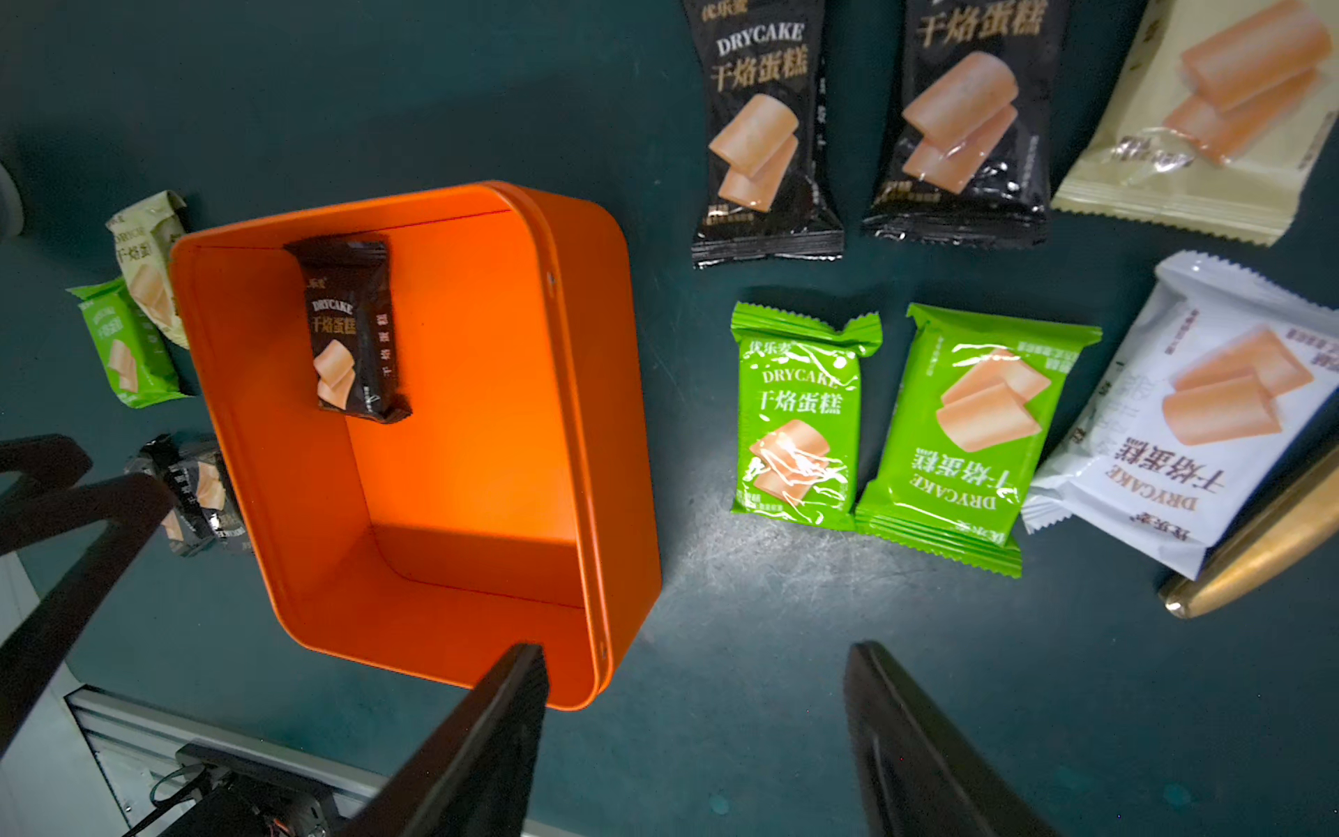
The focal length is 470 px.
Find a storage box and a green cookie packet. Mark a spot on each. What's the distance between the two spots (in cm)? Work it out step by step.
Storage box: pixel (453, 533), depth ≈ 26.4 cm
Green cookie packet: pixel (987, 367), depth ≈ 15.0 cm
Difference in the image plane ≈ 23.8 cm
Depth difference = 26.4 - 15.0 = 11.4 cm
Total distance = sqrt(difference in the image plane^2 + depth difference^2) = sqrt(23.8^2 + 11.4^2) = 26.4 cm
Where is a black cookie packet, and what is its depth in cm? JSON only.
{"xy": [964, 181], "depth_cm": 13.9}
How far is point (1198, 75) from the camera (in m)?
0.120
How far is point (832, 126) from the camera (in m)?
0.161
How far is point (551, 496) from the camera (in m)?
0.236
